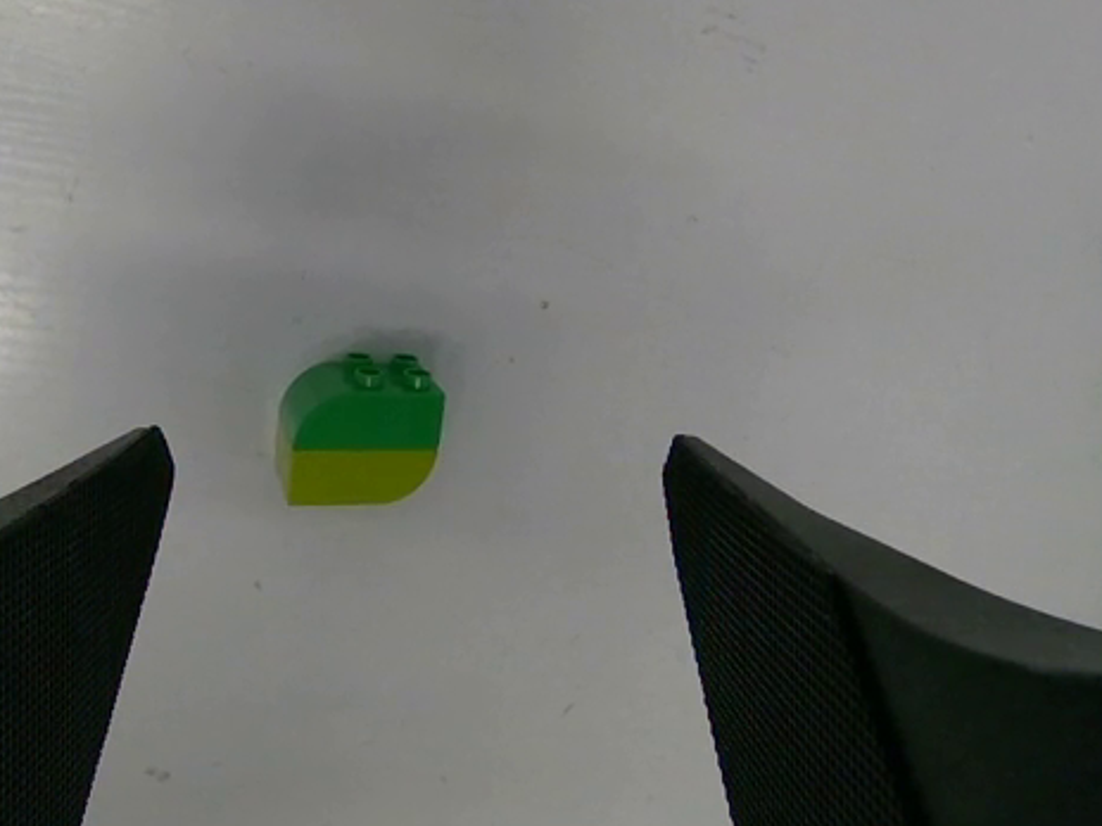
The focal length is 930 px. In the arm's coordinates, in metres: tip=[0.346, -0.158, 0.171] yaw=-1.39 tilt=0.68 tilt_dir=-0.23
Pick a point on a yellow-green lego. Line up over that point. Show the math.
Yellow-green lego: at (362, 418)
Where the gripper would land: (280, 263)
Gap right in the image ≈ 0.019 m
Gap up in the image ≈ -0.045 m
Image right, in the arm's axes = (cos(yaw), sin(yaw)) = (cos(-1.39), sin(-1.39)) = (0.180, -0.984)
Image up, in the arm's axes = (-sin(yaw), cos(yaw)) = (0.984, 0.180)
Move = gap right × image right + gap up × image up = 0.019 × (0.180, -0.984) + (-0.045) × (0.984, 0.180) = (-0.041, -0.027) m
New position = tip + move = (0.346, -0.158) + (-0.041, -0.027) = (0.305, -0.185) m
Length of the move = √((-0.041)² + (-0.027)²) = 0.049 m
Lined up before the move (within 0.02 m)? 0.049 ≥ 0.02, so no
